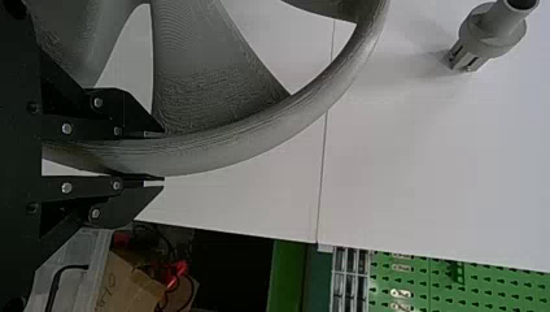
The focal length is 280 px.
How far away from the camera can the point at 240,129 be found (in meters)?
0.124

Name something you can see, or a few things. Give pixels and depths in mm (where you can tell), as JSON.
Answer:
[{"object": "cardboard box", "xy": [126, 286], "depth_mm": 676}, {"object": "hub", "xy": [489, 33], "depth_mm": 336}, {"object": "grey spoked wheel", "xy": [260, 135]}]

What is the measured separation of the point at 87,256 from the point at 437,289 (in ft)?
3.974

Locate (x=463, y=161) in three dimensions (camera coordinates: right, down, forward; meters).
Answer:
(0.259, 0.004, 0.385)

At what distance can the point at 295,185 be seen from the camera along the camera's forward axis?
395mm

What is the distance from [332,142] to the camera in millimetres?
407

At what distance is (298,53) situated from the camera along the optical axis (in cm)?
44.9

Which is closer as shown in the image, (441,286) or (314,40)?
(314,40)

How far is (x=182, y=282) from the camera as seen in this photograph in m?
0.810

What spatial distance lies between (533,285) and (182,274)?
4.269ft

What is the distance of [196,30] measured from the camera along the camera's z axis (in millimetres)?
151

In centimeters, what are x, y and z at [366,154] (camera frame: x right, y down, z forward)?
(12.8, -0.7, 39.8)

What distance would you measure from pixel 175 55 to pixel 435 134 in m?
0.375

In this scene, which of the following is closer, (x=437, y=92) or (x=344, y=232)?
(x=344, y=232)

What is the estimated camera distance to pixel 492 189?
0.373 metres

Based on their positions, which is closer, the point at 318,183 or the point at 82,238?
the point at 318,183

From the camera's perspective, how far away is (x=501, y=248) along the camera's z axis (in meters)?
0.353

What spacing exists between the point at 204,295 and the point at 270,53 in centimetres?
111.9
